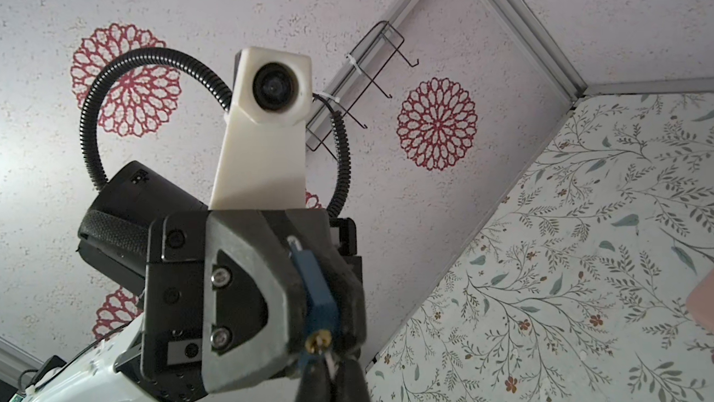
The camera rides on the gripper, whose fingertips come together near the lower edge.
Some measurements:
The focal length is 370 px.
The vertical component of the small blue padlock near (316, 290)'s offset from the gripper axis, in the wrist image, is 0.4 in up.
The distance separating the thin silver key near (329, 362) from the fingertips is 0.3 in.
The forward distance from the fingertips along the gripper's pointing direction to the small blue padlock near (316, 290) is 0.7 in.
